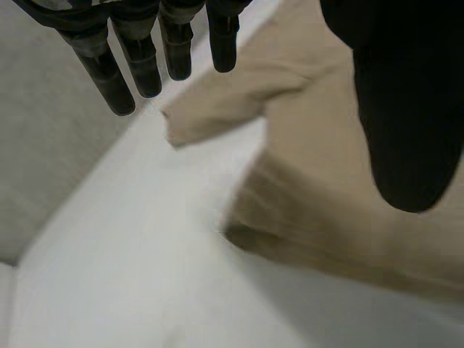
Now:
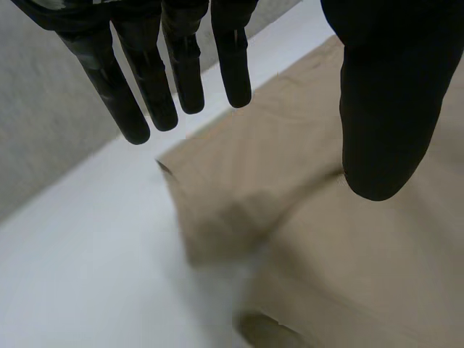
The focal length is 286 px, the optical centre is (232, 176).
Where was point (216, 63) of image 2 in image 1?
[208, 35]
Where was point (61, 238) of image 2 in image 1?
[100, 220]
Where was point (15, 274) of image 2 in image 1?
[71, 255]
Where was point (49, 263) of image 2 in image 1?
[95, 241]
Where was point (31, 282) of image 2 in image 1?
[84, 258]
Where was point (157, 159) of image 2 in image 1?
[167, 137]
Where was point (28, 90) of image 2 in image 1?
[45, 99]
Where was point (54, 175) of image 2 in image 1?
[85, 170]
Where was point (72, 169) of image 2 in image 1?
[99, 162]
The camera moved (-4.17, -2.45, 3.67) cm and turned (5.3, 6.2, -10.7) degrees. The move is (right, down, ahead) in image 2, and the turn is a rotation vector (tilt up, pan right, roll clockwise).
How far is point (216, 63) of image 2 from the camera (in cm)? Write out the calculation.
In image 1: (208, 35)
Lens distortion: small
With the camera's turn undone = (208, 35) rotated by (-5.3, -6.2, 10.7) degrees = (202, 60)
Disparity in x = 202 - 216 = -14 px
Pixels from centre = 202 - 232 = -30 px
Depth = (focal length * move right - pixels from centre * move ahead) / disparity = (286 * (-4.17) - (-30) * 3.67) / (-14) = (-1192.62 - (-110.1)) / (-14) = -1082.52 / (-14) = 77.3 cm
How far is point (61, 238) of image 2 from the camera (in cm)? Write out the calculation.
In image 1: (100, 220)
Lens distortion: small
With the camera's turn undone = (100, 220) rotated by (-5.3, -6.2, 10.7) degrees = (49, 220)
Disparity in y = 220 - 238 = -18 px
Pixels from centre = 220 - 176 = 44 px
Depth = (focal length * move down - pixels from centre * move ahead) / disparity = (286 * (-2.45) - 44 * 3.67) / (-18) = (-700.7 - 161.48) / (-18) = -862.18 / (-18) = 47.9 cm
